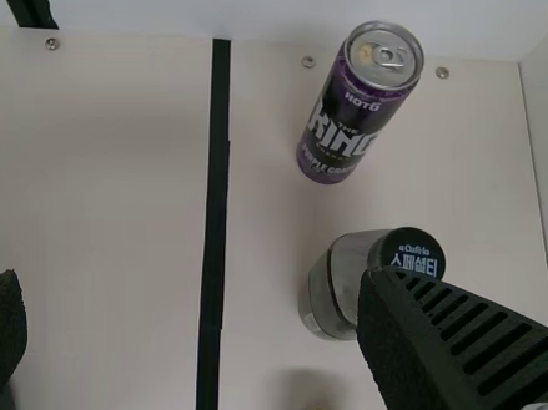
In this image, is the can near (377, 67) narrower than 12 cm?
[a] No
[b] Yes

b

In this picture, how far from the camera is the can near (377, 67)?
[a] 66.5 cm
[b] 15.5 cm
[c] 32.1 cm
[d] 137.5 cm

c

